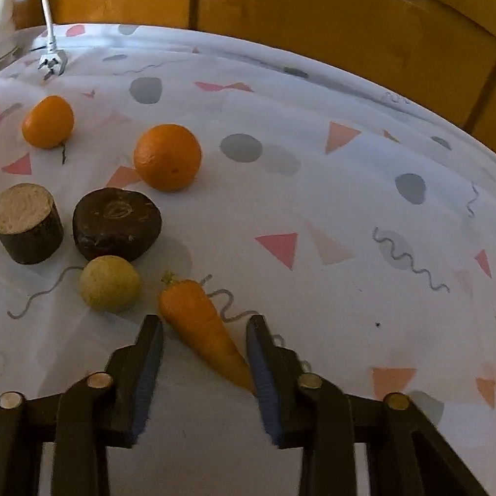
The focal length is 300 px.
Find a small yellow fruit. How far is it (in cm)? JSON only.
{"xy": [110, 284], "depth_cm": 11.7}
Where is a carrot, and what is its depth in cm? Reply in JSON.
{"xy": [186, 308], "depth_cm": 11.7}
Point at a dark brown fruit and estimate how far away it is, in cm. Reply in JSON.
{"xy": [116, 222], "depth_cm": 13.4}
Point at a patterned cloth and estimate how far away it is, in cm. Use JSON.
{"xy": [394, 251], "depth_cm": 16.3}
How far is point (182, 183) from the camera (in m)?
0.167
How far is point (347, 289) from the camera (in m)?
0.145
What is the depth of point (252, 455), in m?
0.095
